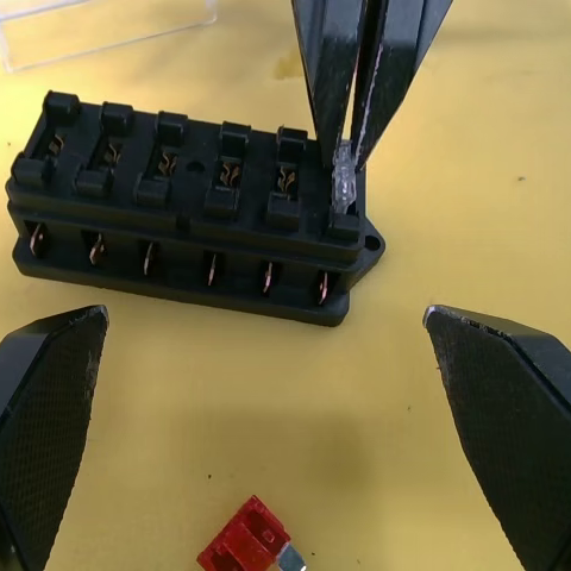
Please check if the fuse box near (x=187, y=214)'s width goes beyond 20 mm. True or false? true
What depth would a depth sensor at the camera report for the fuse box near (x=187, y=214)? about 119 mm
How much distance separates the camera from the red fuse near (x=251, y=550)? about 111 mm
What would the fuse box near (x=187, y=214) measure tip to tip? about 108 mm
